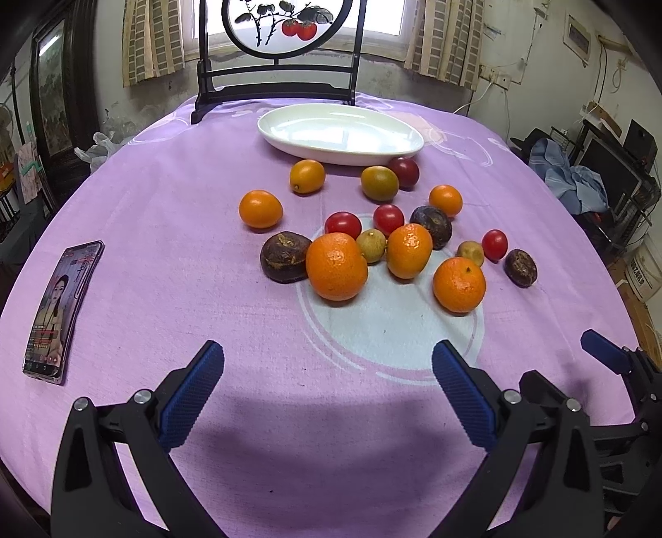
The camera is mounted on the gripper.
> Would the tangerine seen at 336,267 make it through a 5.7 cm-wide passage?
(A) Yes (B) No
A
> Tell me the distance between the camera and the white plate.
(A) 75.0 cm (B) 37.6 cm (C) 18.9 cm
B
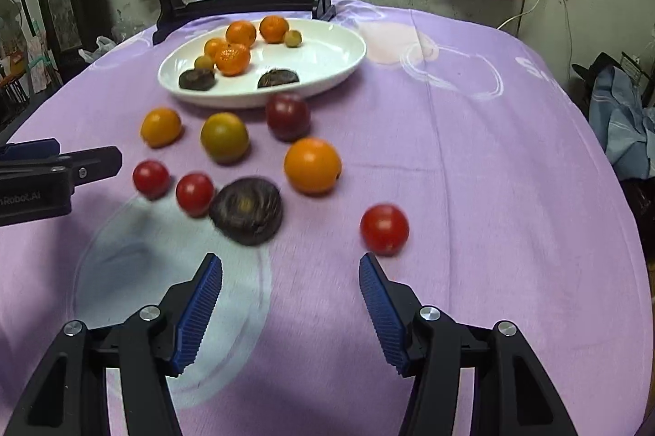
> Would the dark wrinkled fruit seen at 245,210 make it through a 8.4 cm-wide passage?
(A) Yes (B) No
A
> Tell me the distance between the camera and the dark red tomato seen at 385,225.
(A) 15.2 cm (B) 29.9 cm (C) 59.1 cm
A
